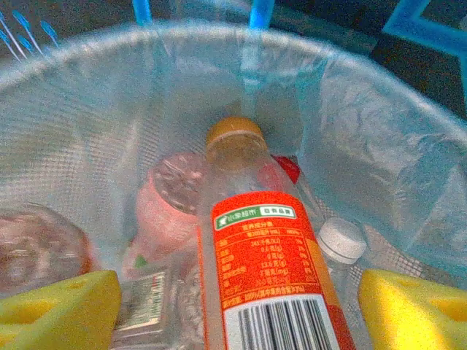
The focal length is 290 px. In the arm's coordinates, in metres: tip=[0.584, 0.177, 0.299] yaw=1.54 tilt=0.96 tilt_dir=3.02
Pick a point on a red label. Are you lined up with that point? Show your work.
Red label: pixel (268, 255)
Where the gripper would land if it went straight down: (234, 288)
Offset right in the picture ≈ 0.013 m
Offset up in the picture ≈ 0.011 m
Picture right, in the arm's axes = (cos(yaw), sin(yaw)) = (cos(1.54), sin(1.54)) = (0.031, 1.000)
Picture up, in the arm's axes = (-sin(yaw), cos(yaw)) = (-1.000, 0.031)
Move = offset right * picture right + offset up * picture up = 0.013 * (0.031, 1.000) + 0.011 * (-1.000, 0.031) = (-0.011, 0.013) m
Target = tip + move = (0.584, 0.177) + (-0.011, 0.013) = (0.573, 0.190) m
Length of the move = sqrt((-0.011)^2 + 0.013^2) = 0.017 m
Lined up (within 0.02 m)? 0.017 < 0.02, so yes
